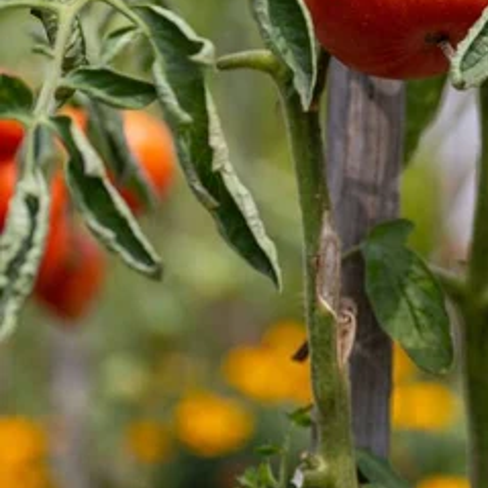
Figure out the length of the tomato leaf at x=205, y=137. I need it in inches. Roughly is fine.
4 inches
Taking depth into account, what's the distance between the tomato leaf at x=205, y=137 and the green stem at x=325, y=342 (inches)? Roughly is fine.
6 inches
